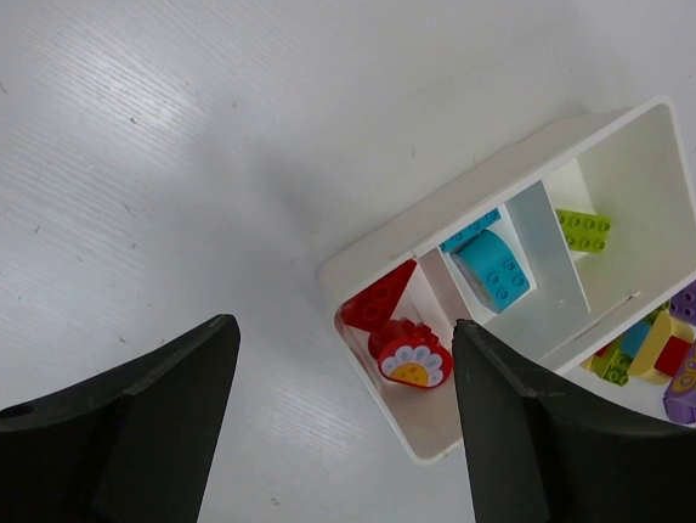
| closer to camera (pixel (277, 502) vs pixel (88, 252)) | Pixel (88, 252) |
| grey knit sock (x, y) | Not found |
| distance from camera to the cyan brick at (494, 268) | 0.354 metres |
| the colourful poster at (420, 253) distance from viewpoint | Not in frame |
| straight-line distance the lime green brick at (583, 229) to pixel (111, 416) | 0.397 metres |
